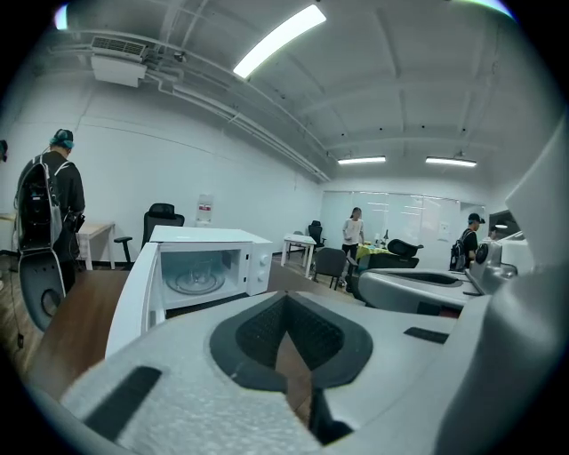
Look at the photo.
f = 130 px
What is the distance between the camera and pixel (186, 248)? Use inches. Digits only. 14
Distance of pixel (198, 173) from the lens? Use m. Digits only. 2.05
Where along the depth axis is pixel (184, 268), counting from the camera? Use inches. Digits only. 21
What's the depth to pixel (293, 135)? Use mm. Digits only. 3275
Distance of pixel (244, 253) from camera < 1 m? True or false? True
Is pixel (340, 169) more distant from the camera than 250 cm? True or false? True
